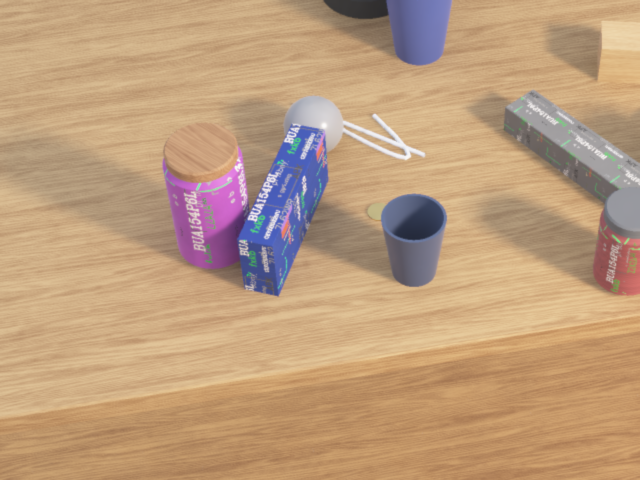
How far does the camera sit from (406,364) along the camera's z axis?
1399 mm

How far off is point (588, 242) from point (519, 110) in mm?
182

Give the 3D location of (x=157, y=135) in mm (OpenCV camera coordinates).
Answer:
(-190, -122, 1610)

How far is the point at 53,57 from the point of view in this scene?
1.713m

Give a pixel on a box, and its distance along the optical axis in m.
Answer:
[570,146], 1.510 m

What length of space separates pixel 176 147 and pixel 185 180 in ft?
0.127

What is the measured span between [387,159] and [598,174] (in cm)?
23.9

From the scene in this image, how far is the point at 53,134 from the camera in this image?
63.82 inches

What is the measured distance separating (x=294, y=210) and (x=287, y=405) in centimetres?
81.3

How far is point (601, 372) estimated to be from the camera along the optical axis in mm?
2200

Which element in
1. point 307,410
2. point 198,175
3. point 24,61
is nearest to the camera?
point 198,175

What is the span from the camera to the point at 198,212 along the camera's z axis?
139.7 centimetres

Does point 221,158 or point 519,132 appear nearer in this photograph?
point 221,158

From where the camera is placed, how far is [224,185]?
4.520 feet

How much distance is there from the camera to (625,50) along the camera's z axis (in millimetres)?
1591

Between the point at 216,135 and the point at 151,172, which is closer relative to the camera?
the point at 216,135

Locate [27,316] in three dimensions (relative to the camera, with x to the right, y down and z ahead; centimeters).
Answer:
(-30.6, 8.0, 144.0)

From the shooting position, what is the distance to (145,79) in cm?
167.7

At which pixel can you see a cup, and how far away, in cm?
[414,225], 143.9 cm
